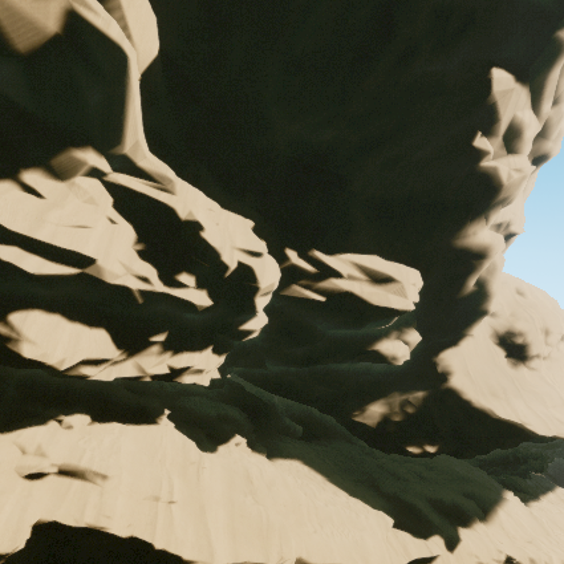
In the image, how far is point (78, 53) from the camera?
773cm

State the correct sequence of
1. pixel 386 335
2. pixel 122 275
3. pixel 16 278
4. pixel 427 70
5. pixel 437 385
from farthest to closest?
1. pixel 437 385
2. pixel 386 335
3. pixel 427 70
4. pixel 122 275
5. pixel 16 278

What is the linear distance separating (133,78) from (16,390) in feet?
33.4

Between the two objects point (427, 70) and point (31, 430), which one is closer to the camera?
point (31, 430)

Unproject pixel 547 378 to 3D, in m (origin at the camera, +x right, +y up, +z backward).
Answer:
(15.83, -5.61, -27.39)

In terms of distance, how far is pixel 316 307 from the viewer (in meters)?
19.2

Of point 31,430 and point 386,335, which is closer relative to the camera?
point 31,430

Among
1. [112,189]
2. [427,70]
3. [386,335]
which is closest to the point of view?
[112,189]

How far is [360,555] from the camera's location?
56.7ft

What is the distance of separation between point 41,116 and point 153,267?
16.3 feet

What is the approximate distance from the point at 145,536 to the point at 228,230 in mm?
9410

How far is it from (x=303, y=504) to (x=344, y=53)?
18826mm

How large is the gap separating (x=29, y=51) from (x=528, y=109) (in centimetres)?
2291

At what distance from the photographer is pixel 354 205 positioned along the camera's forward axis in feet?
64.3

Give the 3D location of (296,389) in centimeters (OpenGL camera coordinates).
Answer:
(82, -657, -2759)

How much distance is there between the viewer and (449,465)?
29634 mm

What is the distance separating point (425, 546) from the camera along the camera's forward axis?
795 inches

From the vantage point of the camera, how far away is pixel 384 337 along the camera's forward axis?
22344 mm

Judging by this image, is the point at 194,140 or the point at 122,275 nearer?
the point at 122,275

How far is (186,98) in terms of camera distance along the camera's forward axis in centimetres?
1516

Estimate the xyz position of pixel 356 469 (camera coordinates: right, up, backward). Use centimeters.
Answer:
(409, -1038, -2557)

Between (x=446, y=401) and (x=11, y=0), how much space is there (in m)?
24.6

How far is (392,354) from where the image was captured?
888 inches
